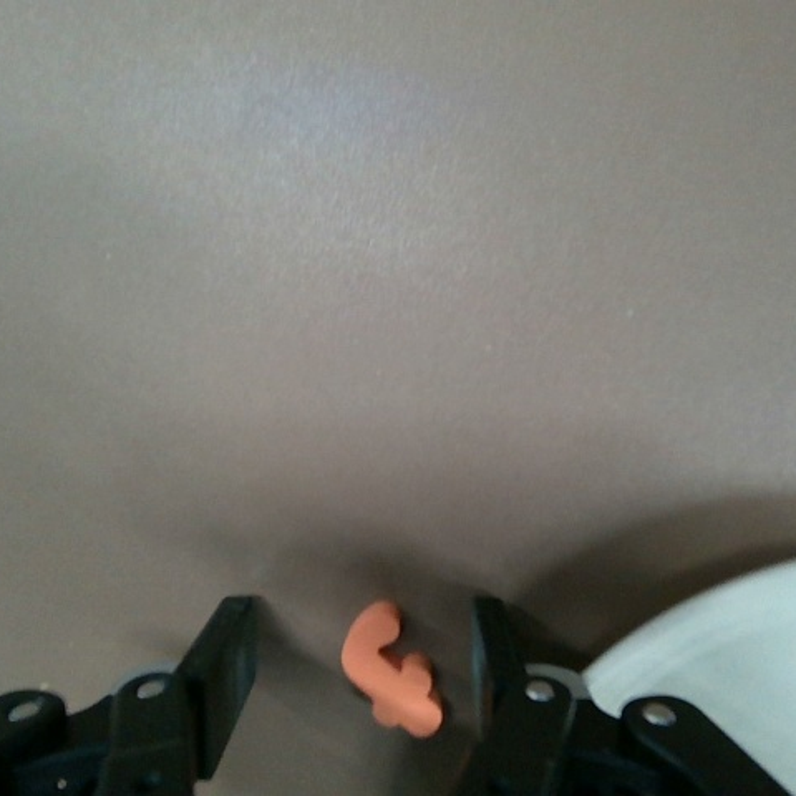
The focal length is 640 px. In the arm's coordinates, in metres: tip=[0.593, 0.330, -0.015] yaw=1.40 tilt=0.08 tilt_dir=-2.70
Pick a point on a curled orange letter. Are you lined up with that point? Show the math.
Curled orange letter: pixel (397, 684)
Going straight down, the gripper lands at: (364, 634)
Error right in the picture ≈ 0.009 m
Error up in the picture ≈ -0.005 m
Picture right, in the arm's axes = (cos(yaw), sin(yaw)) = (cos(1.40), sin(1.40)) = (0.170, 0.985)
Picture up, in the arm's axes = (-sin(yaw), cos(yaw)) = (-0.985, 0.170)
Move = error right × picture right + error up × picture up = 0.009 × (0.170, 0.985) + (-0.005) × (-0.985, 0.170) = (0.006, 0.008) m
New position = tip + move = (0.593, 0.330) + (0.006, 0.008) = (0.599, 0.338) m
Length of the move = √(0.006² + 0.008²) = 0.010 m
Lined up (within 0.02 m)? 0.010 < 0.02, so yes
